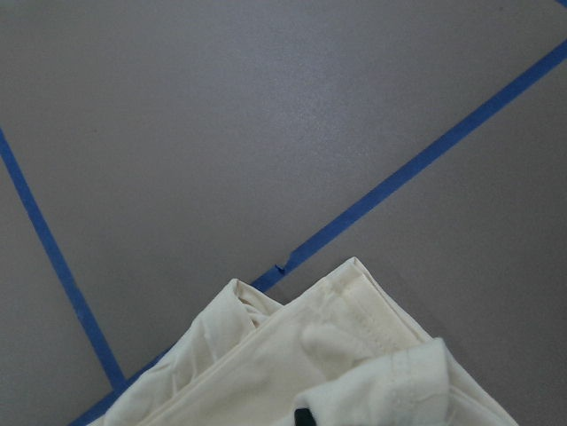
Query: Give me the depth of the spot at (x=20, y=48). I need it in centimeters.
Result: 38.3 centimeters
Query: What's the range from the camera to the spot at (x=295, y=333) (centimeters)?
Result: 23.7 centimeters
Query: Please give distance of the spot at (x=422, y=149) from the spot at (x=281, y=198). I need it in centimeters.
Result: 9.8 centimeters
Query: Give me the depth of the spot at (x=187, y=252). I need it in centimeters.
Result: 28.2 centimeters
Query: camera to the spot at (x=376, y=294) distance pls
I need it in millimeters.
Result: 238 millimeters
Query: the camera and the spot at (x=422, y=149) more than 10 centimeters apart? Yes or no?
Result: Yes
